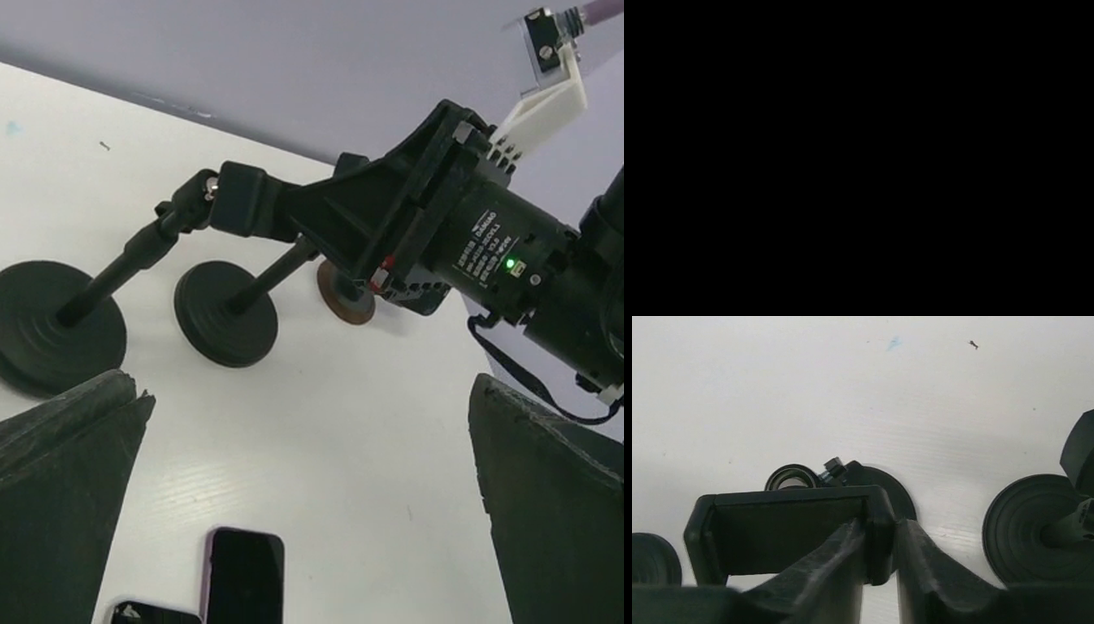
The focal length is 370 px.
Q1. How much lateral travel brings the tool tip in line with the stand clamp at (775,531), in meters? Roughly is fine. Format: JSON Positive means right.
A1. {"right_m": -0.04}

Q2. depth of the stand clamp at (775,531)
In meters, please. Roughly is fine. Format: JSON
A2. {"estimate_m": 0.14}

